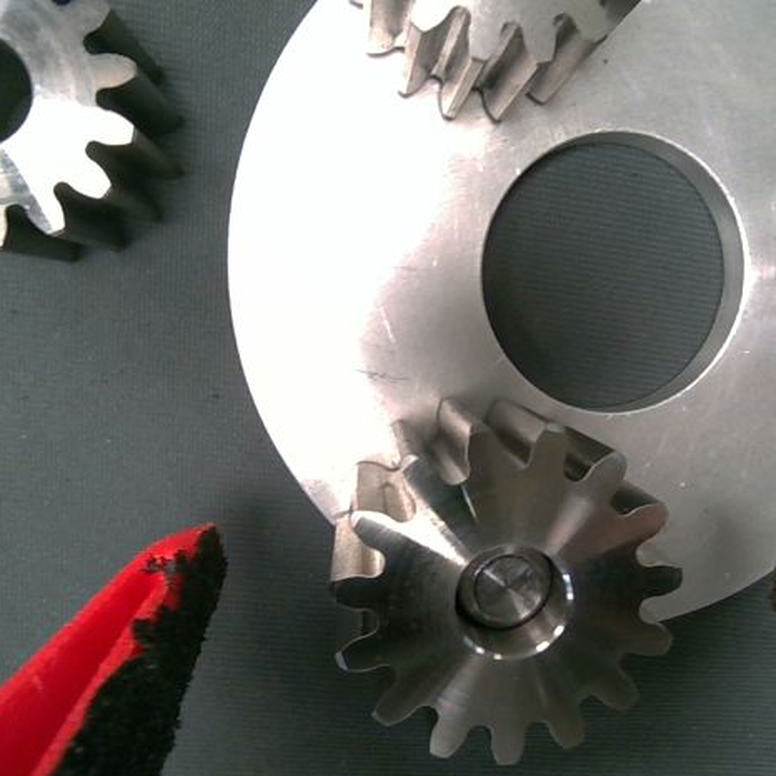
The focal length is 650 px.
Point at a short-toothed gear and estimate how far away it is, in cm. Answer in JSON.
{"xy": [503, 610], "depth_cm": 9.5}
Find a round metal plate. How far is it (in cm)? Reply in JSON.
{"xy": [397, 298], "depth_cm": 11.4}
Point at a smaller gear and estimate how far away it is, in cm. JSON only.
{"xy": [4, 119], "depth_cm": 9.3}
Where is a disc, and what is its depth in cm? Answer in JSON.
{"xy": [330, 298], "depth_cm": 11.2}
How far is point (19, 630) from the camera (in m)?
0.123
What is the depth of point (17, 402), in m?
0.116
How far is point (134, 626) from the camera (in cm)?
7.4
